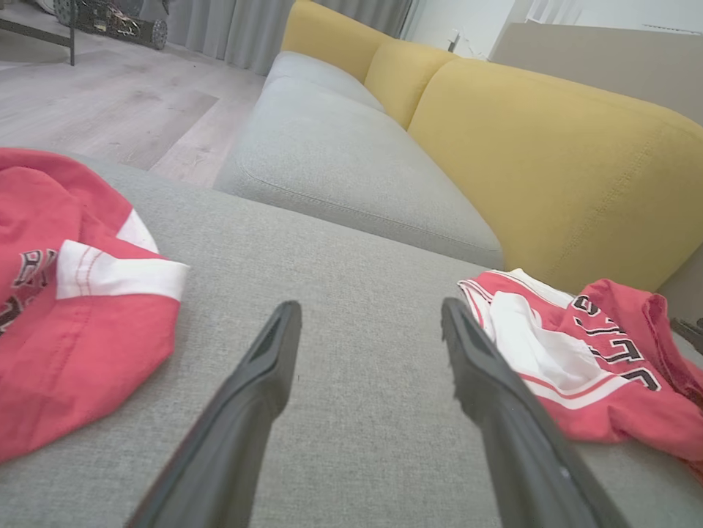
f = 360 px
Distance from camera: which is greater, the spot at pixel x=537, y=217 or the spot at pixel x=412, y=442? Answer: the spot at pixel x=537, y=217
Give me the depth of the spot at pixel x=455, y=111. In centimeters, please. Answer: 118.6 centimetres
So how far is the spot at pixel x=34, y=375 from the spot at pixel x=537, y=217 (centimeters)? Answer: 78.4 centimetres
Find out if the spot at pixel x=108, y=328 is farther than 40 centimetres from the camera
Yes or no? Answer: no
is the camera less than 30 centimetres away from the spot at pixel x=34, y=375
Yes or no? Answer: yes
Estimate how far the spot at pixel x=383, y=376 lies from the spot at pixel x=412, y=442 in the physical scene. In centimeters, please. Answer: 4.7 centimetres
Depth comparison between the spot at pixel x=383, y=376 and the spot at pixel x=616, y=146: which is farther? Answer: the spot at pixel x=616, y=146
